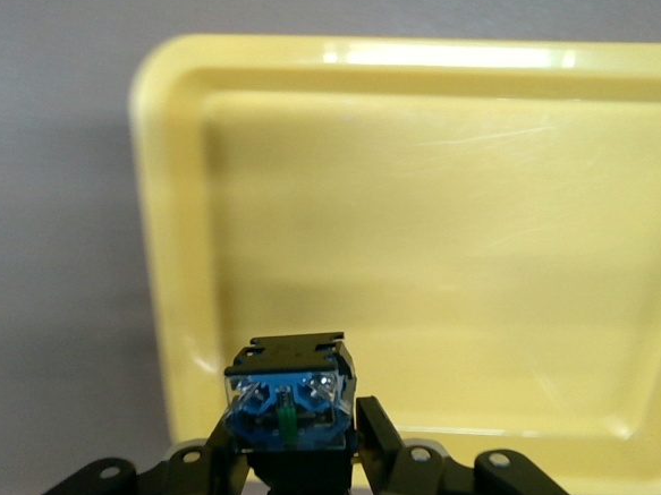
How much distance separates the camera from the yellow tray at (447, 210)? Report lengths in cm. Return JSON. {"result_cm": 24.8}
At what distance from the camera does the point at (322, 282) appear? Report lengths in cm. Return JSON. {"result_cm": 26.6}
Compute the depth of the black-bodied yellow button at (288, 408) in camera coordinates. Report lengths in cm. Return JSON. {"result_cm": 12.5}
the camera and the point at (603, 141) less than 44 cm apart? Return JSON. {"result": true}
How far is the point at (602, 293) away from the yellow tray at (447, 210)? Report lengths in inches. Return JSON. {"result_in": 4.3}
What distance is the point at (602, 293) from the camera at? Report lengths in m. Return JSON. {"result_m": 0.258}
